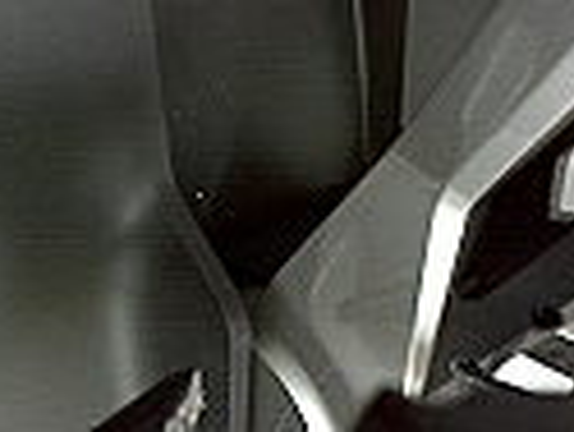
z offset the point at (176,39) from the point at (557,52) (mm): 102
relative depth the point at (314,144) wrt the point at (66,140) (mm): 143
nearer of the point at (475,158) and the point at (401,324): point at (475,158)
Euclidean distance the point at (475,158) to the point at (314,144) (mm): 170
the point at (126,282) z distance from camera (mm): 168
